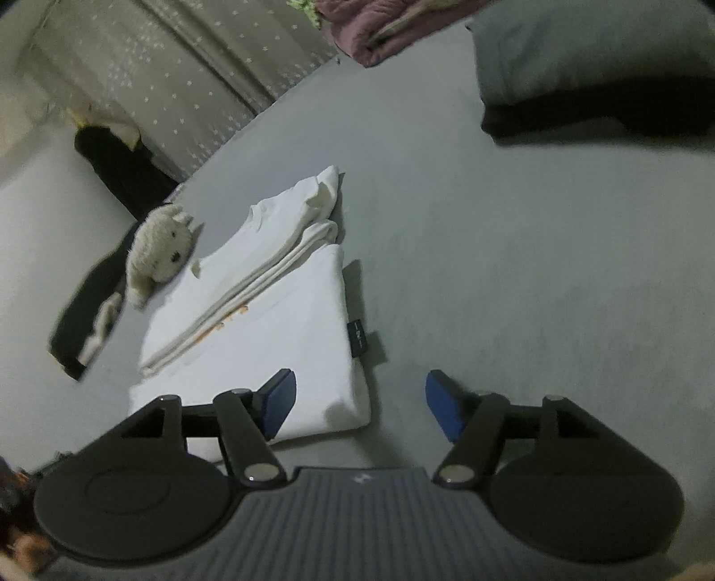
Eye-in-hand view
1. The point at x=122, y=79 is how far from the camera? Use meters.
1.473 meters.
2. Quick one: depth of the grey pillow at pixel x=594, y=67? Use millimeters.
120 millimeters.
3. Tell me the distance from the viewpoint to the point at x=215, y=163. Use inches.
40.8 inches.
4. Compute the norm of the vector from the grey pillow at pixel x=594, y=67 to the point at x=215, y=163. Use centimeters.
117.4 centimeters.
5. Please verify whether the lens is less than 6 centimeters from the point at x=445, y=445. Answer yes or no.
No.
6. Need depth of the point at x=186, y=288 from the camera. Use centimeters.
42.0 centimeters.
